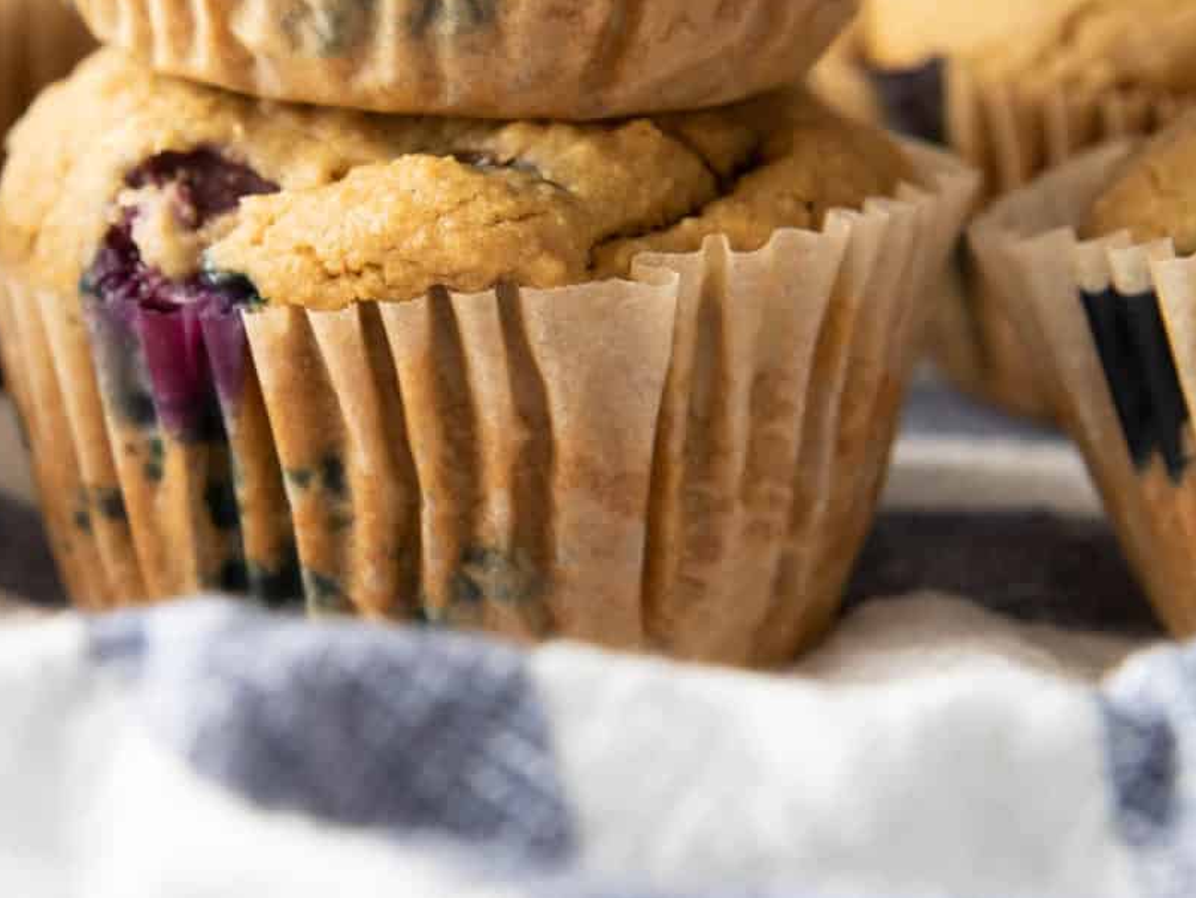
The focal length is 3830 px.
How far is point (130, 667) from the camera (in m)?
0.218
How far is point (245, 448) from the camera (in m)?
0.257
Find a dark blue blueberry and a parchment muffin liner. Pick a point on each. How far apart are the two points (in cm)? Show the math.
Dark blue blueberry: pixel (170, 314), depth ≈ 25.5 cm
Parchment muffin liner: pixel (512, 443), depth ≈ 25.4 cm
Difference across the image ≈ 2.4 cm
Depth difference = 25.5 - 25.4 = 0.1 cm
Straight-line distance = √(difference across the image² + depth difference²) = √(2.4² + 0.1²) = 2.4 cm
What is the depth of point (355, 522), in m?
0.258
